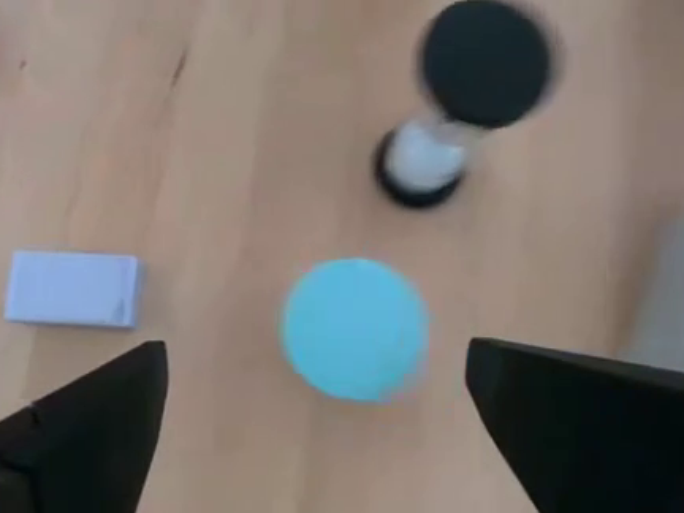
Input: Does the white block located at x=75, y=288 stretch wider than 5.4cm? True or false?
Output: false
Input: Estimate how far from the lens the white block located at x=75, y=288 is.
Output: 24.7cm.
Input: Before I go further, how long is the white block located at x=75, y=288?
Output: Roughly 6.3cm at its longest.
